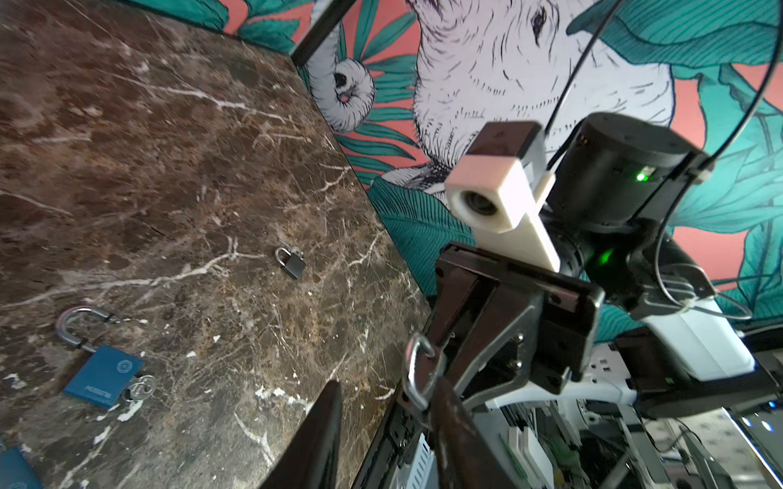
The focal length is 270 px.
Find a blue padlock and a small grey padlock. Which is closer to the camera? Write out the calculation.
Blue padlock: at (99, 382), depth ≈ 22.5 cm
Small grey padlock: at (292, 263), depth ≈ 42.7 cm
Depths: 22.5 < 42.7
Closer: blue padlock
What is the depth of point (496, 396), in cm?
16.6
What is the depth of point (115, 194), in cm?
29.6
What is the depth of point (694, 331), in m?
0.258
